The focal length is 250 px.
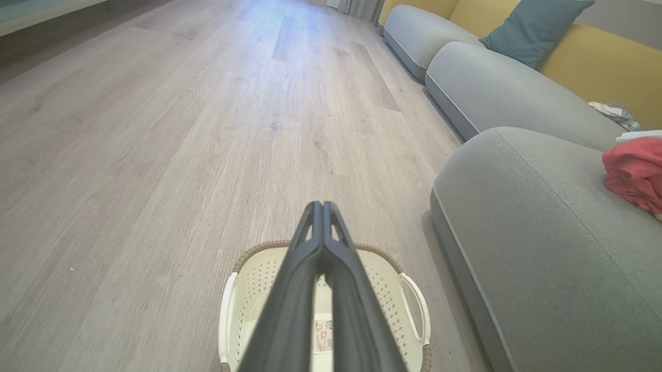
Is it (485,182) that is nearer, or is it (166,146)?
(485,182)

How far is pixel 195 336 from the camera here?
0.429m

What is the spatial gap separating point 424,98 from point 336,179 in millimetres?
1141

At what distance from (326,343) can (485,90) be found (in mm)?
1248

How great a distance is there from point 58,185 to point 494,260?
0.952m

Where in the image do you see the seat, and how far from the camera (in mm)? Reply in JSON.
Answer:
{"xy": [542, 232], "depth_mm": 409}

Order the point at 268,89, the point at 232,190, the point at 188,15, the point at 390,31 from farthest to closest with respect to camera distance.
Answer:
1. the point at 390,31
2. the point at 188,15
3. the point at 268,89
4. the point at 232,190

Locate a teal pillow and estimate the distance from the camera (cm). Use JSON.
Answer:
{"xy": [532, 28], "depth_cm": 146.6}

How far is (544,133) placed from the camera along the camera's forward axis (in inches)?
34.19

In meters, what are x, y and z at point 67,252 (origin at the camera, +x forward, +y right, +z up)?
(0.465, -0.501, -0.141)

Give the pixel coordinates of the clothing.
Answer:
(634, 172)

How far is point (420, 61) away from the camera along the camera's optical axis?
1763 millimetres

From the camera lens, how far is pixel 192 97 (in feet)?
3.078

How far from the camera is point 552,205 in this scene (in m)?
0.413

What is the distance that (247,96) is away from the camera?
1.052m

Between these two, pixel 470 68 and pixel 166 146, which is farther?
pixel 470 68

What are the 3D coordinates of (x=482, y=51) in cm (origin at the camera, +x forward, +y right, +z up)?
(141.0, 87.8, 72.7)

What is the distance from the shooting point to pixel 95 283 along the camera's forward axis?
1.451 feet

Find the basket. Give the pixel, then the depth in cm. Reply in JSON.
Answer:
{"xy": [408, 294], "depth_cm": 42.3}

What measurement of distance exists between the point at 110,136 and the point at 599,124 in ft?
5.212

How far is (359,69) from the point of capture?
66.78 inches
